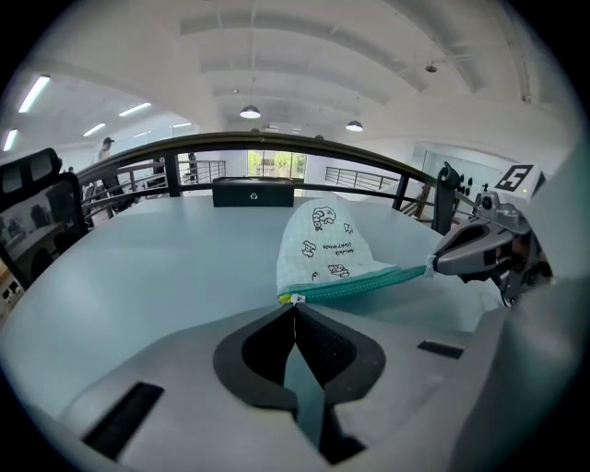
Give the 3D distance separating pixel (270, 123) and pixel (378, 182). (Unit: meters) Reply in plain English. About 4.6 m.
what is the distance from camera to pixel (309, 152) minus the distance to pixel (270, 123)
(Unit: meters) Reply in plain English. That's about -4.0 m.
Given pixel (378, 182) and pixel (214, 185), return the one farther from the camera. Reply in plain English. Pixel (378, 182) is the more distant one.
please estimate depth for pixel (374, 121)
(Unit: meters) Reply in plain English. It's 3.7 m away.
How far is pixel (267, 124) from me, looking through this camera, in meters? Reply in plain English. It's about 4.6 m away.
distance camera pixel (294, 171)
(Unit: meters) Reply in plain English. Pixel (294, 171) sits about 5.7 m away.
